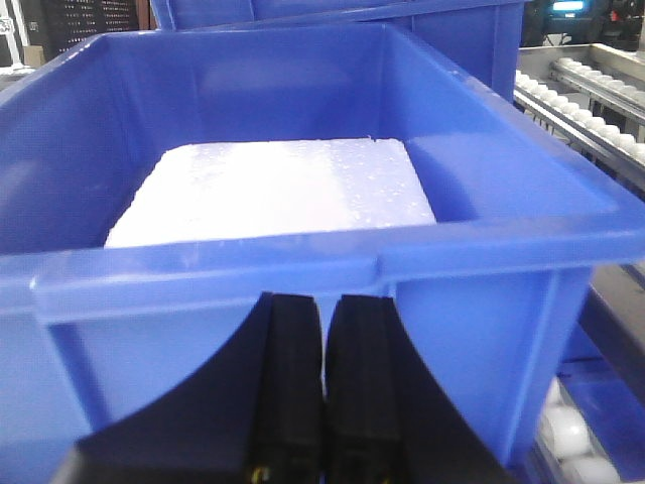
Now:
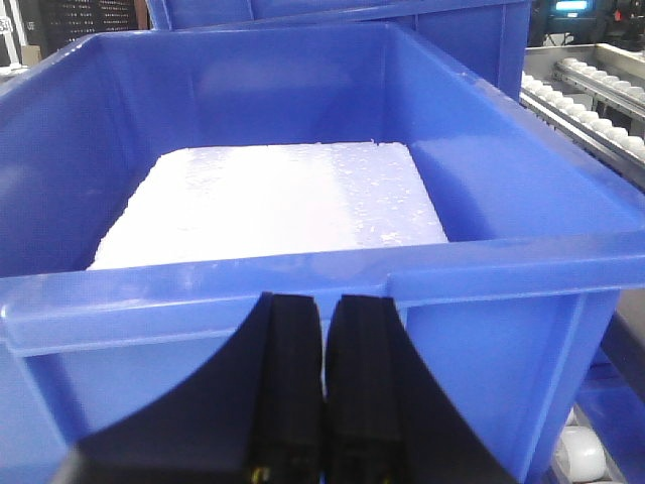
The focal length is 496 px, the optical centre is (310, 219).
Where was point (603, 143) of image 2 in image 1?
[595, 141]
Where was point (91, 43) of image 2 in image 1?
[99, 43]
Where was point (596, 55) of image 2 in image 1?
[590, 55]
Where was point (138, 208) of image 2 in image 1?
[145, 199]
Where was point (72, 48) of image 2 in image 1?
[80, 48]
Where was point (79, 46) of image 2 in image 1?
[87, 46]
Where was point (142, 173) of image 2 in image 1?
[148, 168]
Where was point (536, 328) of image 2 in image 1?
[516, 303]
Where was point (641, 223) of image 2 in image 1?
[611, 206]
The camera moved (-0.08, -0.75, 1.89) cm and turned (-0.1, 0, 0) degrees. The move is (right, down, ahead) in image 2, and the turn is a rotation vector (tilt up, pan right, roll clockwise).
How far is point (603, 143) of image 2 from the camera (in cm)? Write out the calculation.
In image 1: (595, 141)
Lens distortion: small
Without the rotation = (595, 141) rotated by (0.1, 0, 0) degrees = (595, 140)
Shift in x = 595 - 603 = -8 px, too small to triangulate
Depth ≈ 74.4 cm
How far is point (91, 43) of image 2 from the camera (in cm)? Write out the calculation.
In image 1: (99, 43)
Lens distortion: small
Without the rotation = (99, 43) rotated by (0.1, 0, 0) degrees = (99, 42)
Shift in x = 99 - 91 = 8 px, too small to triangulate
Depth ≈ 52.2 cm
